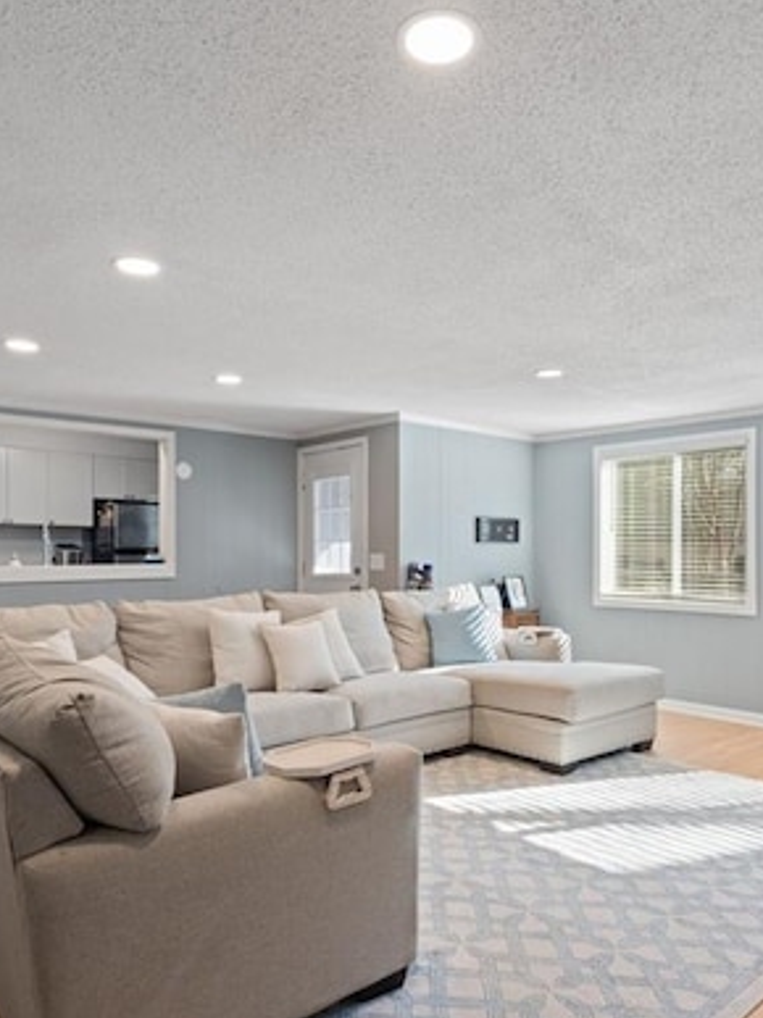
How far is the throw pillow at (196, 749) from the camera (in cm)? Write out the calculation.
Opposite edges: (162, 724), (245, 724)
Physical size ~ 20.2 cm
Size in the image = 245 - 162 = 83 px
Focal length ~ 780 px
Distance = focal length * physical size / size in the image = 780 * 20.2 / 83 = 189.8 cm
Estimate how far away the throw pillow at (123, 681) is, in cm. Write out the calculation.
Opposite edges: (83, 659), (155, 701)
Physical size ~ 31.7 cm
Size in the image = sqrt((155 - 83)**2 + (701 - 659)**2) = 83 px
Distance = focal length * physical size / size in the image = 780 * 31.7 / 83 = 297.9 cm
